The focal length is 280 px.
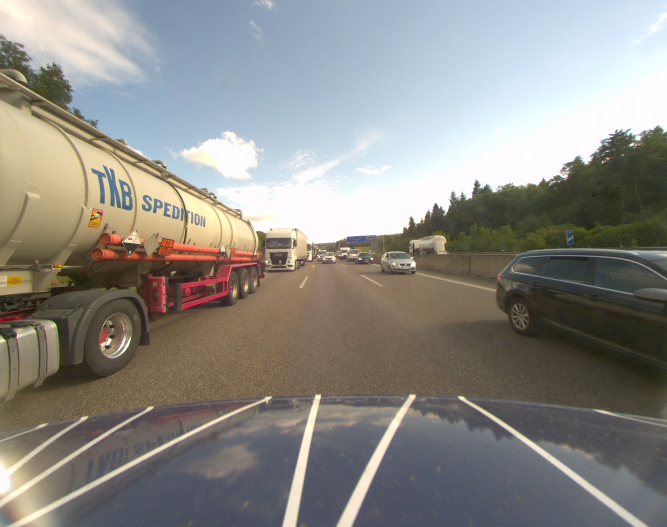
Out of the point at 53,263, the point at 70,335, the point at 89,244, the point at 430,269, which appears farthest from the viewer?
the point at 430,269

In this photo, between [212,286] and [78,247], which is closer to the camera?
[78,247]

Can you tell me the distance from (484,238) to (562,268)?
177 ft

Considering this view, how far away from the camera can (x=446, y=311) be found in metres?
7.75

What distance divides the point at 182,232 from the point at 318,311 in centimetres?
408

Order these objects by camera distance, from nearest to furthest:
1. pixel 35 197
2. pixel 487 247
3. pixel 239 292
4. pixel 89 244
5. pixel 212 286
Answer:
pixel 35 197 < pixel 89 244 < pixel 212 286 < pixel 239 292 < pixel 487 247

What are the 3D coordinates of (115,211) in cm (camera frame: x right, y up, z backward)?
(-317, 75, -386)

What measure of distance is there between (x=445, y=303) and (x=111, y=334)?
8.07 metres

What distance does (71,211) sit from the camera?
10.4ft

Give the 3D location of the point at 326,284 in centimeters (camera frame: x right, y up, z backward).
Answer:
(-39, -107, -1412)

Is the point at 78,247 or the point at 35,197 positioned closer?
the point at 35,197

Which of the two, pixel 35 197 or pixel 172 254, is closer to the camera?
pixel 35 197

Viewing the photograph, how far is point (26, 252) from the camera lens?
111 inches

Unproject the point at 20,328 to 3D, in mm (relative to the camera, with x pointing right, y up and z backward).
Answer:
(-3799, -784, -3194)

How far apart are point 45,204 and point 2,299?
4.00ft

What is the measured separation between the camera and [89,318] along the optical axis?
126 inches

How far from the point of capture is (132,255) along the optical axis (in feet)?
12.9

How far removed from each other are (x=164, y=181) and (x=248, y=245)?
502 cm

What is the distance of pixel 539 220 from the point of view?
249 ft

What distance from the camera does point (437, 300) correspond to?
30.5 ft

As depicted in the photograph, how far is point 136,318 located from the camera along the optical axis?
4095mm

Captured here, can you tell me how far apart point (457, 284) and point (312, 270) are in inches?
578

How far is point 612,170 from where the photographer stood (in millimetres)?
63257
